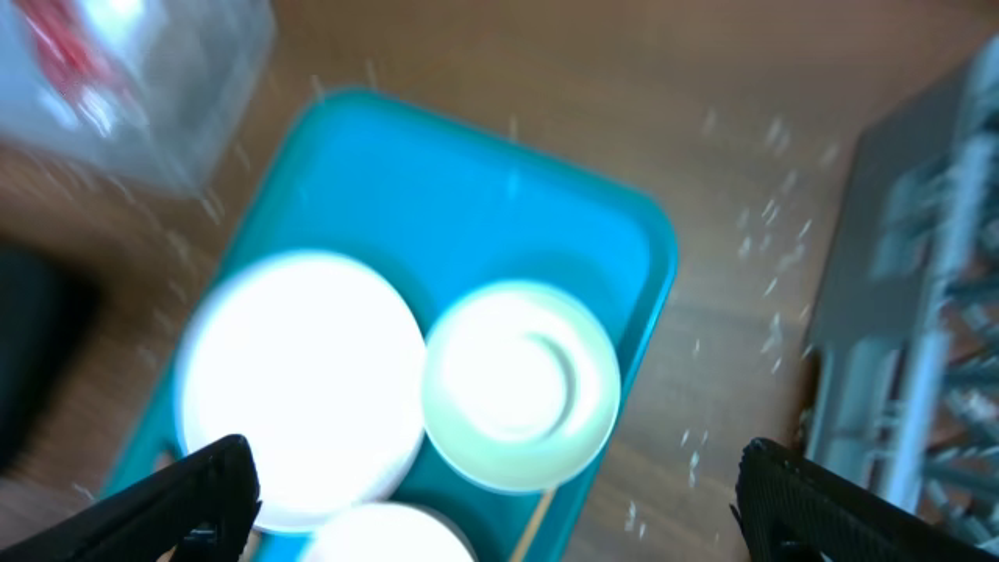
Is the tool tip left of the large white plate at (300, 358)? Answer in JSON.
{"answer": false}

The large white plate at (300, 358): still ahead of the fingertips after they advance 400 mm in the direction they face? Answer in JSON.
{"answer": false}

